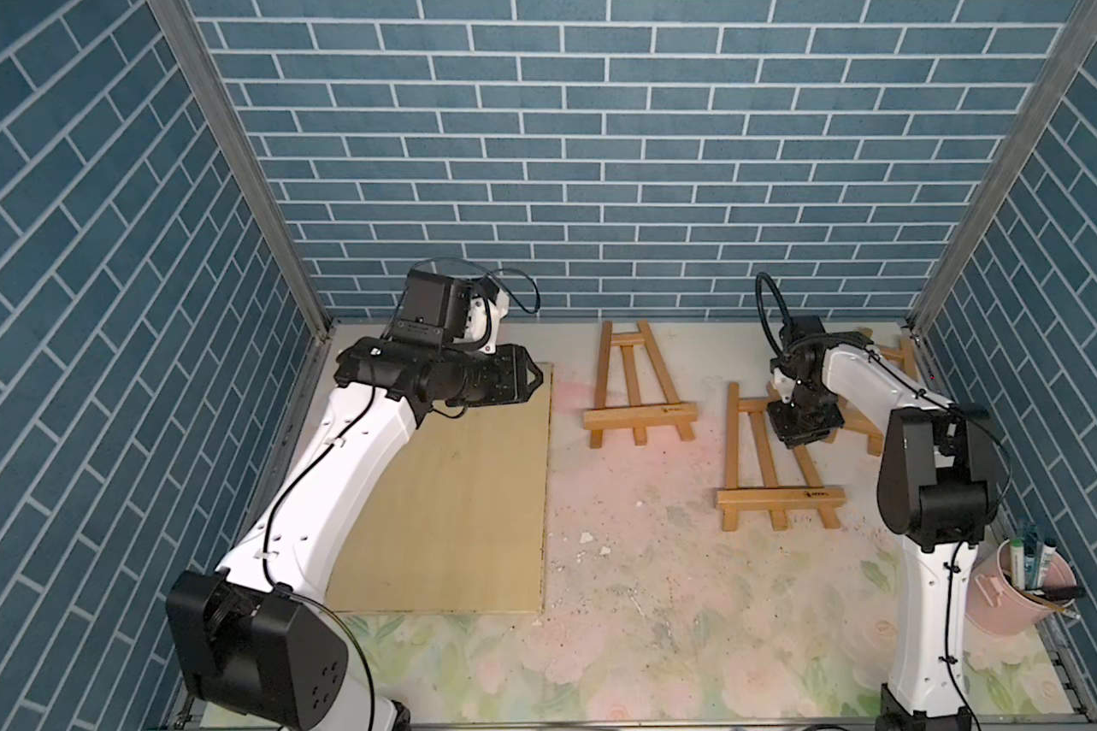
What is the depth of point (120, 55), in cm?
74.9
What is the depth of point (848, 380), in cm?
75.1
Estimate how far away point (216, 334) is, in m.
0.933
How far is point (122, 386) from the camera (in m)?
0.749
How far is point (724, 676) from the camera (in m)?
0.826
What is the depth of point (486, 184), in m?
1.036
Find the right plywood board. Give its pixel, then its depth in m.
(456, 522), 0.940 m
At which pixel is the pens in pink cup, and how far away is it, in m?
(1031, 556), 0.824 m
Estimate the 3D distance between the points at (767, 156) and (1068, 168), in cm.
41.4
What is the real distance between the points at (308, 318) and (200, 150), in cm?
38.8
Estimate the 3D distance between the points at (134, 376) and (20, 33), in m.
0.368
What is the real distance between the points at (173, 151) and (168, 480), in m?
0.438
